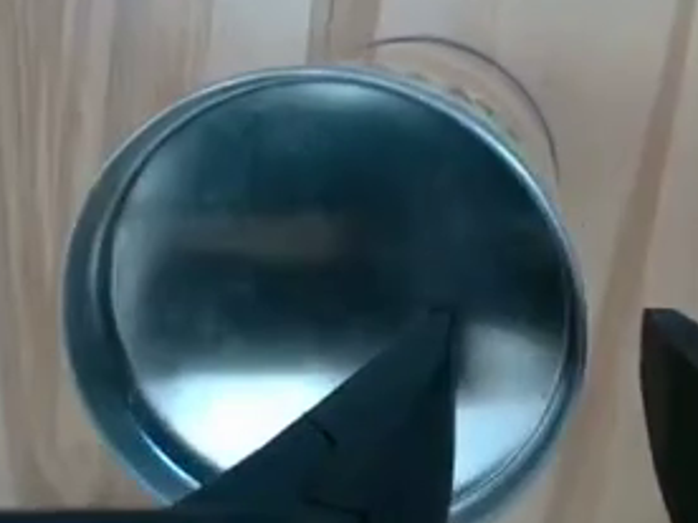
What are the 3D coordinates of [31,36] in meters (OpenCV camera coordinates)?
(-0.080, -0.058, 0.217)

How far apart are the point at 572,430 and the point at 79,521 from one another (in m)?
0.20

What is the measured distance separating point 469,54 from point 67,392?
0.15 metres

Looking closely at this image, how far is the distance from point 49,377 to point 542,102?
0.16 meters

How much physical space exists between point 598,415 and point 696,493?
135mm

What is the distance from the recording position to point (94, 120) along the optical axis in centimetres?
22.0

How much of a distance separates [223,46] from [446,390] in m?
0.14

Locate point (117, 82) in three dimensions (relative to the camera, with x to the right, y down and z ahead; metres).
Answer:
(-0.058, -0.046, 0.216)

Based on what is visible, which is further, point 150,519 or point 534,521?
point 534,521

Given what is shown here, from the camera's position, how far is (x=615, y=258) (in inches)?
7.96

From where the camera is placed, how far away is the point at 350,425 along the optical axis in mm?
74

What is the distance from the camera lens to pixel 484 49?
19.4cm

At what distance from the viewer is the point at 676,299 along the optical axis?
0.20 metres

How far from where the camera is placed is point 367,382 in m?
0.08

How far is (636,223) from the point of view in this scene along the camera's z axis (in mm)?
199

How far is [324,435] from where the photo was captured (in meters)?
0.07

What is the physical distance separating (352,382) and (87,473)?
0.19m

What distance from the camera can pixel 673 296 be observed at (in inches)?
7.93

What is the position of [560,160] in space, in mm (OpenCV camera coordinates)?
(53, -25, 198)
